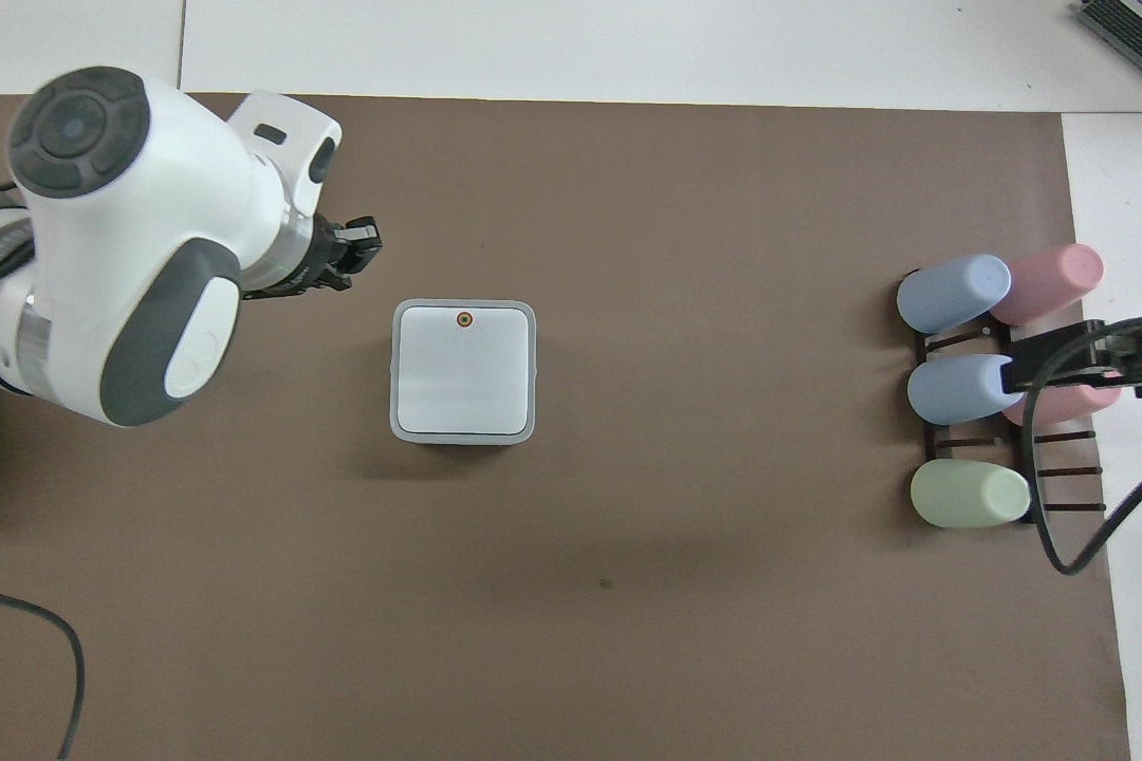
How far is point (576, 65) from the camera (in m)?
0.940
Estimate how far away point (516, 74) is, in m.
0.940
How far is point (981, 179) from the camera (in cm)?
92.5
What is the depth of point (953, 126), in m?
0.931
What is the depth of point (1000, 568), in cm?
85.7
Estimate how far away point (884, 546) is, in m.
0.858
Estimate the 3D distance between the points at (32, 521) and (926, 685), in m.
1.059
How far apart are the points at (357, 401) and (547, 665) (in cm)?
38.2
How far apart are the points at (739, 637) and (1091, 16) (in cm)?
92.2
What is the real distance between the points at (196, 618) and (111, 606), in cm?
9.5
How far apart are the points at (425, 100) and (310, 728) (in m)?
0.773
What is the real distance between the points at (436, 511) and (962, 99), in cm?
85.6
